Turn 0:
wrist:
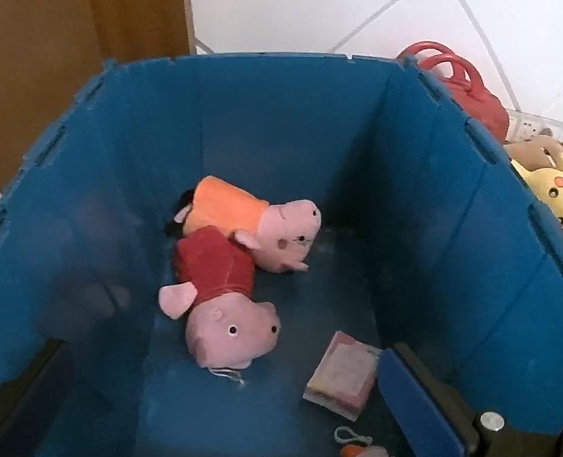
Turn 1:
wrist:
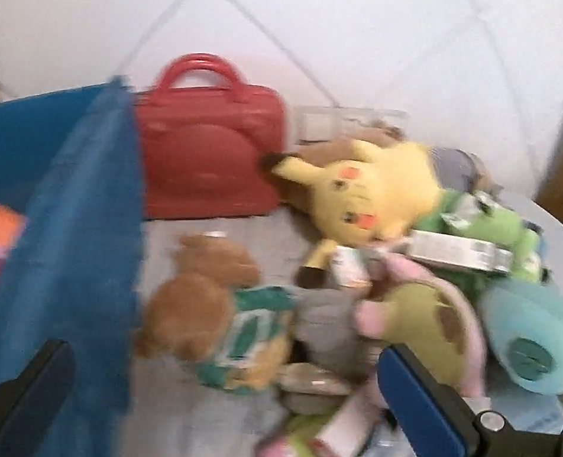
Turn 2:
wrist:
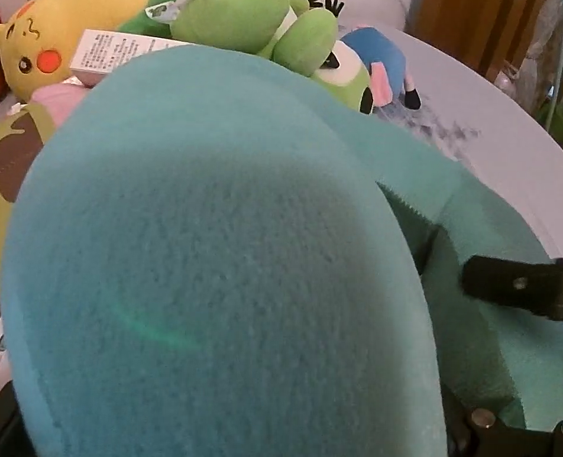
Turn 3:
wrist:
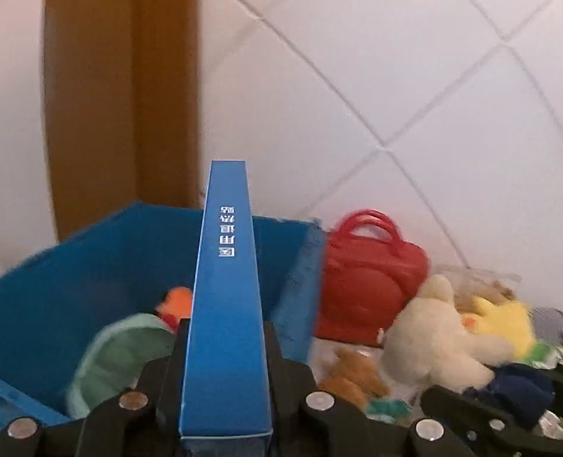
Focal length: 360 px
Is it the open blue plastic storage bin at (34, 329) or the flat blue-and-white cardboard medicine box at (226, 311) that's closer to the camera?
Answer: The flat blue-and-white cardboard medicine box.
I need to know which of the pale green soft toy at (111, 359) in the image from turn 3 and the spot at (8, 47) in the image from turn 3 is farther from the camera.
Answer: The spot at (8, 47) in the image from turn 3.
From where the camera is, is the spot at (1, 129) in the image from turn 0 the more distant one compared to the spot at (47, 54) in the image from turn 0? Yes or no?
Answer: Yes.
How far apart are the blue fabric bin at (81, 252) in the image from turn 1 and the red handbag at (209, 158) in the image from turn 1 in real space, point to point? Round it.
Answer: Around 36 centimeters.
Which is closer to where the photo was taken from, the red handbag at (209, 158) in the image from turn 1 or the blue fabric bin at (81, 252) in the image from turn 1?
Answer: The blue fabric bin.
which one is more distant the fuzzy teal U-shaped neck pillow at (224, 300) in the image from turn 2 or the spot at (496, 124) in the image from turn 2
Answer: The spot at (496, 124) in the image from turn 2.
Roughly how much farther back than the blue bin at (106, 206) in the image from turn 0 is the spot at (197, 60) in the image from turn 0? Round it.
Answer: Around 7 centimeters.
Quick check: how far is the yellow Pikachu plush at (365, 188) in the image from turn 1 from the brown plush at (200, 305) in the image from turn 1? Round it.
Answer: Around 29 centimeters.
